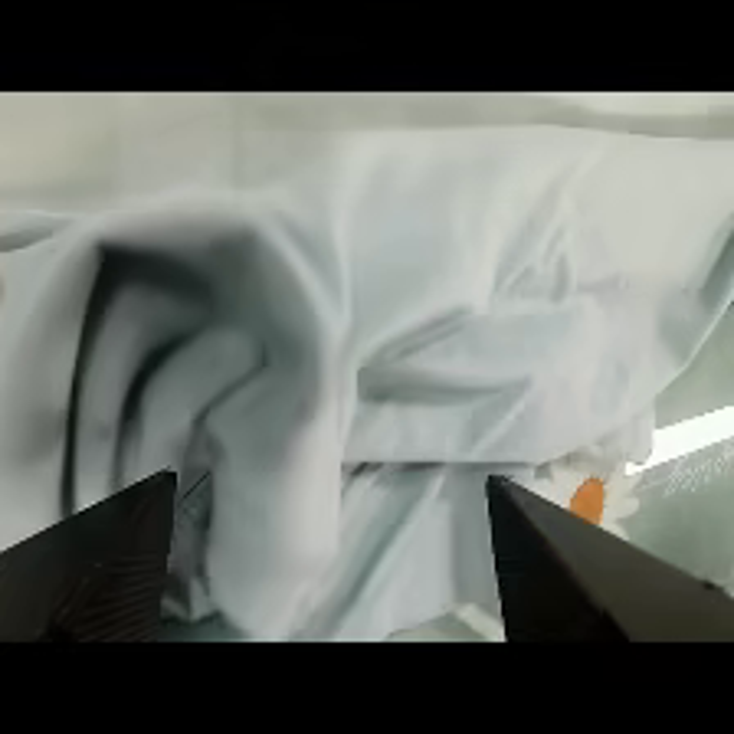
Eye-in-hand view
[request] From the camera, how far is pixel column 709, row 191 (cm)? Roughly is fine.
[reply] 46
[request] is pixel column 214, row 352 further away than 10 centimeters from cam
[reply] Yes
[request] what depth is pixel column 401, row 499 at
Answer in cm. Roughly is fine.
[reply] 35
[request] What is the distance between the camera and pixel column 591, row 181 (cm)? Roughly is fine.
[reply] 39
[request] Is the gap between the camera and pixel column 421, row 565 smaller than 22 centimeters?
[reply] No
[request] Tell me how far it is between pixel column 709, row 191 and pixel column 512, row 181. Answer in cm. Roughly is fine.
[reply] 18
